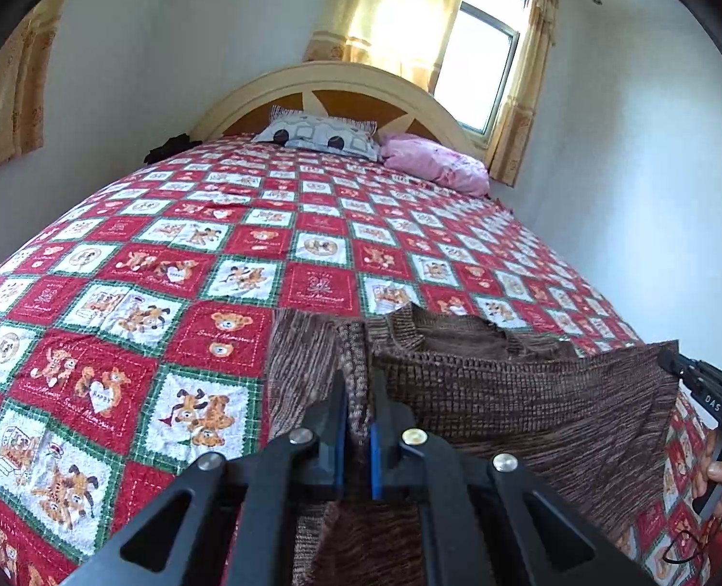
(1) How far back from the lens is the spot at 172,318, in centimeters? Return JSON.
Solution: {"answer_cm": 24.8}
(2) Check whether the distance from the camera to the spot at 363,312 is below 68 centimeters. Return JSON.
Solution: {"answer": true}
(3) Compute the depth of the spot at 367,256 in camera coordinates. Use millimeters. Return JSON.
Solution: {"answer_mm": 444}
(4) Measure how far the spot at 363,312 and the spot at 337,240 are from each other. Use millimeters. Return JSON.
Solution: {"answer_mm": 167}
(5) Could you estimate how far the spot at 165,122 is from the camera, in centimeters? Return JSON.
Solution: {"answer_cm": 127.5}
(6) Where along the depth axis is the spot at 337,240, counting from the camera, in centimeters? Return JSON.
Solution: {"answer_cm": 45.9}
